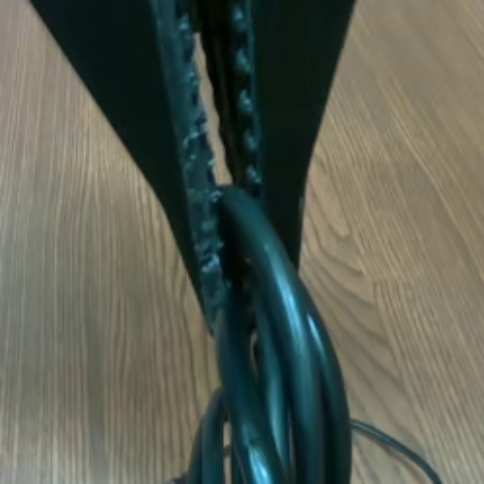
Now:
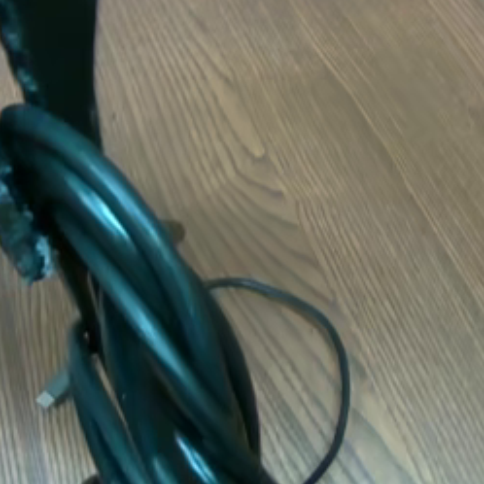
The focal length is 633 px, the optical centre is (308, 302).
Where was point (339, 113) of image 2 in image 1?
[423, 203]
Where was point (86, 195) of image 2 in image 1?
moved
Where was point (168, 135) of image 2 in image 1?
hidden
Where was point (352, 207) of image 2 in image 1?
[427, 293]
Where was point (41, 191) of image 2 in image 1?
moved
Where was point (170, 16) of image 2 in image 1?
hidden
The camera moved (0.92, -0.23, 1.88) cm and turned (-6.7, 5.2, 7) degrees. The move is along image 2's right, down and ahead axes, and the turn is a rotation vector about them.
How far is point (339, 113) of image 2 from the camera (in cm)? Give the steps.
Same point in image 1: (423, 203)
Lens distortion: small
With the camera's turn undone = (423, 203) rotated by (6.7, -5.2, -7) degrees = (349, 117)
Shift in x = 349 - 339 = 10 px
Pixels from centre = 349 - 308 = 41 px
Depth = (focal length × move right - pixels from centre × move ahead) / shift = (633 × 0.92 - 41 × 1.88) / 10 = (582.36 - 77.08) / 10 = 505.28 / 10 = 50.5 cm
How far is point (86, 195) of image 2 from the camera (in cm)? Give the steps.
Same point in image 1: it moved, so can't triangulate
Depth ≈ 9.0 cm
